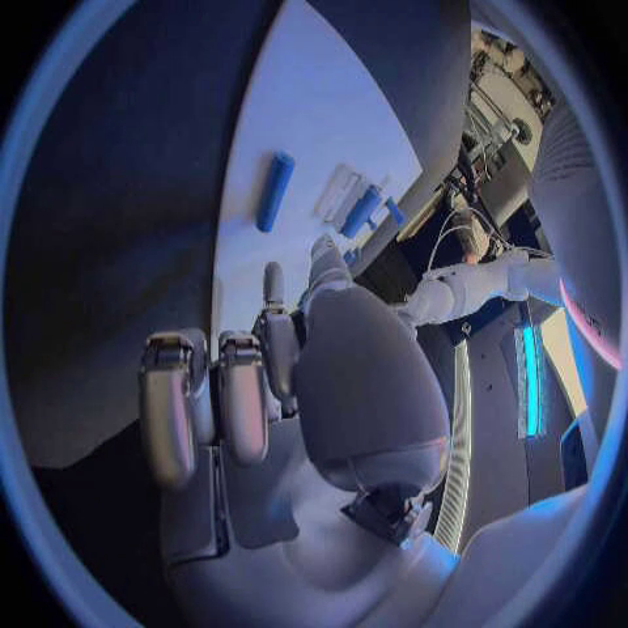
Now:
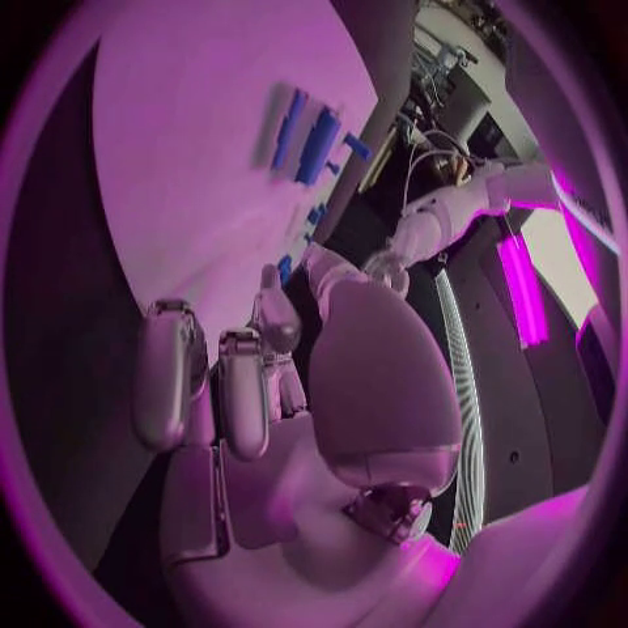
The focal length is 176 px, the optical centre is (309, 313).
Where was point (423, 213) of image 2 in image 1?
[440, 282]
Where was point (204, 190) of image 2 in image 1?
[278, 223]
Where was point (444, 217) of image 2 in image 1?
[459, 291]
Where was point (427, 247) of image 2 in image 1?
[437, 314]
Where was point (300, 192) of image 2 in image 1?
[341, 240]
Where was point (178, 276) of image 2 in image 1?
[243, 271]
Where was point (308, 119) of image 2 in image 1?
[357, 192]
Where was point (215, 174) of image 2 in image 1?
[287, 215]
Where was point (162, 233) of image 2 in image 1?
[246, 241]
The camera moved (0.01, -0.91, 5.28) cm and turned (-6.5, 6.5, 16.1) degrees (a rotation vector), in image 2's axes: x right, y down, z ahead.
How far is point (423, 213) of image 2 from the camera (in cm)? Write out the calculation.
In image 1: (440, 282)
Lens distortion: too large to triangulate
Depth by eye ≈ 30.2 cm
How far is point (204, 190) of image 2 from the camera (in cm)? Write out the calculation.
In image 1: (278, 223)
Lens distortion: too large to triangulate
Depth by eye ≈ 8.9 cm
